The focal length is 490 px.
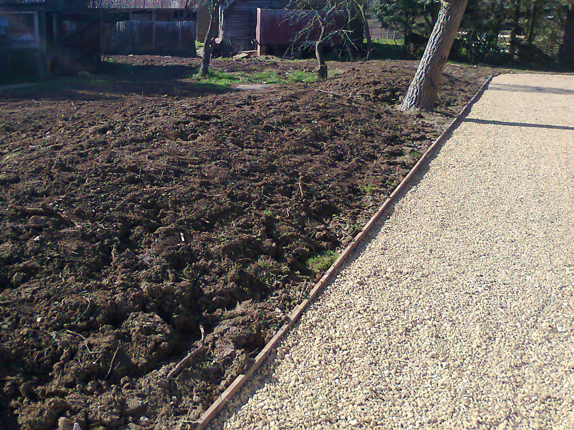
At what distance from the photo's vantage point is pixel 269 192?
630cm

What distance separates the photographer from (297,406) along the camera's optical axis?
3.31 meters

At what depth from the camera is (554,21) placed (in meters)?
26.4

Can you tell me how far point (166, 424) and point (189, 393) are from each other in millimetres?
286

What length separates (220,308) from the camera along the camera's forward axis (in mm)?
4207

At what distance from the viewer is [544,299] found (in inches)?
182

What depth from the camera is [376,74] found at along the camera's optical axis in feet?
51.8

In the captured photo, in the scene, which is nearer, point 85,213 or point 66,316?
point 66,316

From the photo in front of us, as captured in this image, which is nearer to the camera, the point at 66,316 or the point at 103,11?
the point at 66,316

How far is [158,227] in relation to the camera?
4980mm

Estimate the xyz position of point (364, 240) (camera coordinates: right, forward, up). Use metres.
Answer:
(0.92, 5.74, -0.30)

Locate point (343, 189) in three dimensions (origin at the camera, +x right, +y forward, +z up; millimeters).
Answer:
(805, 6914, 363)

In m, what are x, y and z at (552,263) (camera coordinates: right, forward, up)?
(2.91, 5.34, -0.53)

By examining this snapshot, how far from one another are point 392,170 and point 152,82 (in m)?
8.67

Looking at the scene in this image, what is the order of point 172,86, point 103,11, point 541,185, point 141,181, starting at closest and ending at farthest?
point 141,181 < point 541,185 < point 172,86 < point 103,11

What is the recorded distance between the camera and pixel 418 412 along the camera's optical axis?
130 inches

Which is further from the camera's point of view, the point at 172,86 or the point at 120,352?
the point at 172,86

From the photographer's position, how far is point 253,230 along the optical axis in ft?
17.5

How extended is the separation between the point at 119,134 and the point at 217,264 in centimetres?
370

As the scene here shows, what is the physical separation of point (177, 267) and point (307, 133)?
15.8 feet

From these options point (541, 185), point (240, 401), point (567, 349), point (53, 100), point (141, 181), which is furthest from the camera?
point (53, 100)

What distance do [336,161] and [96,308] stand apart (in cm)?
506

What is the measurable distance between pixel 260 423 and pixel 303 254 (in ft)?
7.48
